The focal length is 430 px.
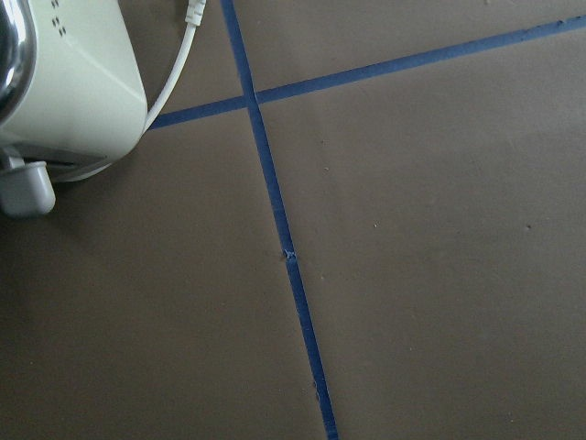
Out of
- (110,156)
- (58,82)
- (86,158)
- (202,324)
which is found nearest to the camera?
(58,82)

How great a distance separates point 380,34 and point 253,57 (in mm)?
106

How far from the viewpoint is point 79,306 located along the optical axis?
0.364 m

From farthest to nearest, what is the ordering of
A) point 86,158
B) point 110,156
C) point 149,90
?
point 149,90, point 110,156, point 86,158

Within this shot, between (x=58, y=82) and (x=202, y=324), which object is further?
(x=202, y=324)

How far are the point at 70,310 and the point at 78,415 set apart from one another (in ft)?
0.314

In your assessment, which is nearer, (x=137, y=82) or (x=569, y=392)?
(x=137, y=82)

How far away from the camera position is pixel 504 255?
372mm

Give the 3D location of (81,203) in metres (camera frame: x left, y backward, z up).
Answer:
(0.177, -0.355, 0.015)

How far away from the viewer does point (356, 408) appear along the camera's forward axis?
38.2cm

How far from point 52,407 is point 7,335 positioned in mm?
74

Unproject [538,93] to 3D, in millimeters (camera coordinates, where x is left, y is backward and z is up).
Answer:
(-207, -358, 108)

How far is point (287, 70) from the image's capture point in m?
0.349

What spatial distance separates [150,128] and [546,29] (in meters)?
0.338

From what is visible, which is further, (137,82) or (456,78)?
(456,78)

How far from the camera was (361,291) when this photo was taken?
0.371 m

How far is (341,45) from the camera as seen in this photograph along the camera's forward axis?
34.8cm

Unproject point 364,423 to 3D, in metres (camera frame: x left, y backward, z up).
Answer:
(-0.064, -0.384, -0.182)

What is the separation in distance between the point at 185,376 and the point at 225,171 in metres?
0.182

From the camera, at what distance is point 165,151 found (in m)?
0.353

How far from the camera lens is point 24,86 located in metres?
0.171

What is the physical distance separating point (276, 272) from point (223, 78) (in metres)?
0.168

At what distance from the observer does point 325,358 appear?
37.7 centimetres
